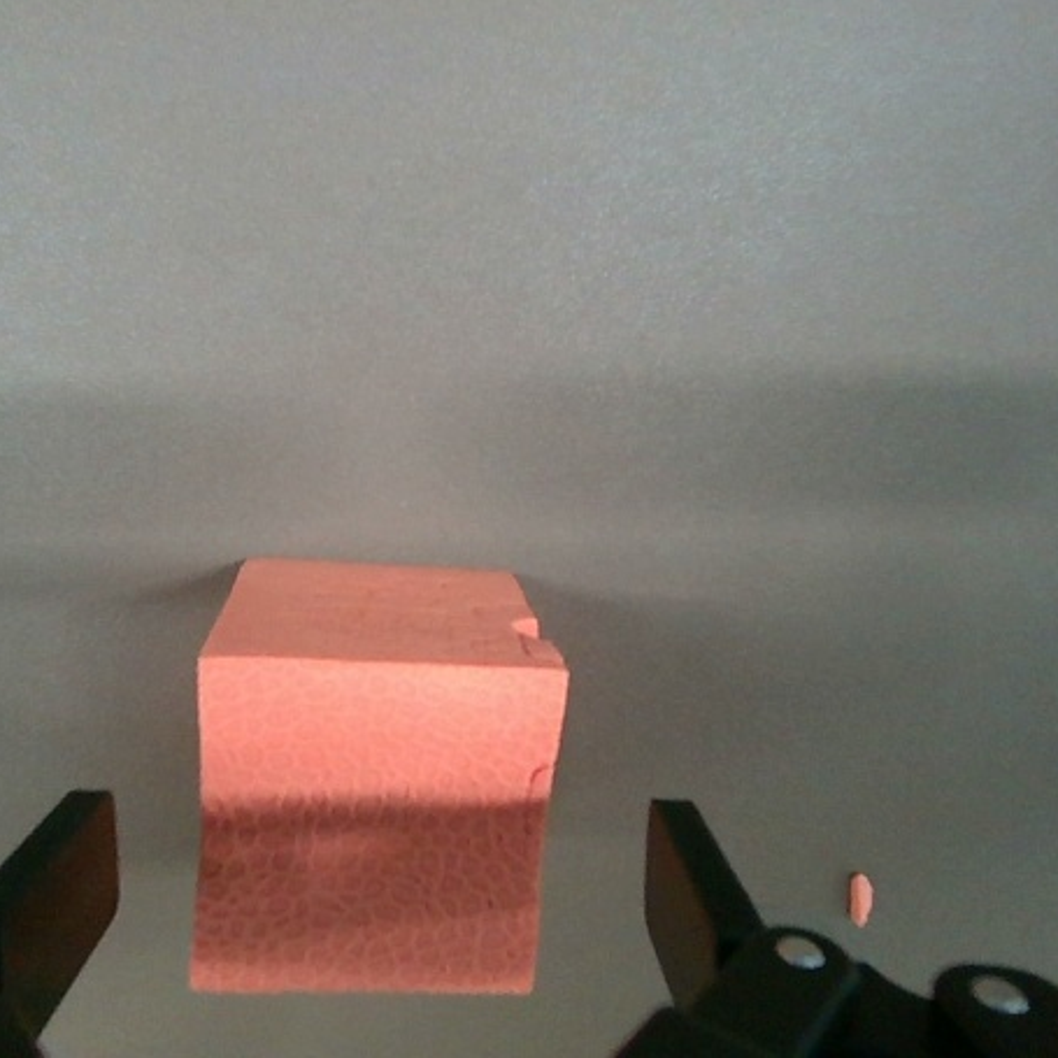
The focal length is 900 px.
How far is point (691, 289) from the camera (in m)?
0.19
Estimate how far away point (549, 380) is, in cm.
19.2
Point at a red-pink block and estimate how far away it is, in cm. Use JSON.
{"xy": [382, 703], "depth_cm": 13.6}
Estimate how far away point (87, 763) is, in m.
0.20
